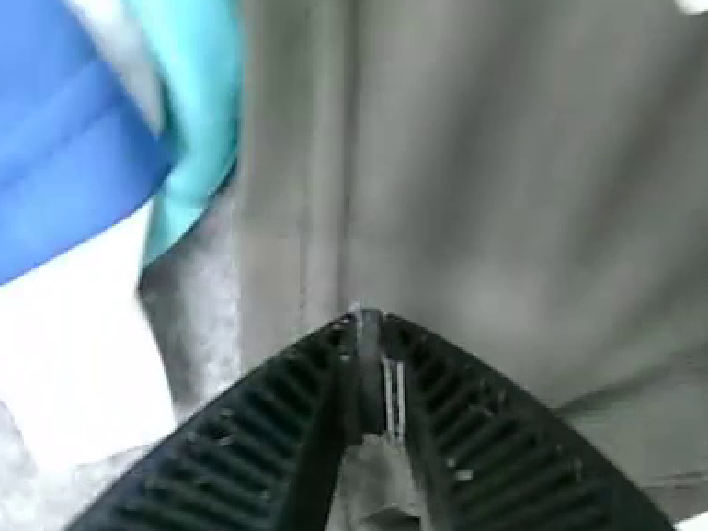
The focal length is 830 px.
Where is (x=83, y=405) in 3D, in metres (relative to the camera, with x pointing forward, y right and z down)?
(0.157, -0.048, 0.025)

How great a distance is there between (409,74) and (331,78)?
13 mm

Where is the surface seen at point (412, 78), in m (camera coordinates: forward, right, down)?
(0.133, 0.009, -0.030)

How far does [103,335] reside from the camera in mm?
150

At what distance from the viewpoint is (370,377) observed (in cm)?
11.8

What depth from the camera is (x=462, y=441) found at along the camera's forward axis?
9.6 cm

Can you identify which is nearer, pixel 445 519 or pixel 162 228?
pixel 445 519

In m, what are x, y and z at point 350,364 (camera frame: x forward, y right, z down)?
(0.116, 0.000, 0.013)

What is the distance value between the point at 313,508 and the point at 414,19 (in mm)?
75

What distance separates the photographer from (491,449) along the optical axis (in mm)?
95

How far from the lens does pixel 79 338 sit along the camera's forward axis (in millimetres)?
149

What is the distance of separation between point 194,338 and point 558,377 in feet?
0.219

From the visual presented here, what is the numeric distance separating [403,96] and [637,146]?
0.040 meters

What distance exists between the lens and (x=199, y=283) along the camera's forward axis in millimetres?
157

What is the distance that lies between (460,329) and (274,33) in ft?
0.193

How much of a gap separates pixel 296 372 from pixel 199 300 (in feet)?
0.163

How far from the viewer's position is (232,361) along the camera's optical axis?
0.161 meters

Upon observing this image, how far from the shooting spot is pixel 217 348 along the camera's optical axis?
160mm

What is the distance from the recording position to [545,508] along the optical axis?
86 millimetres
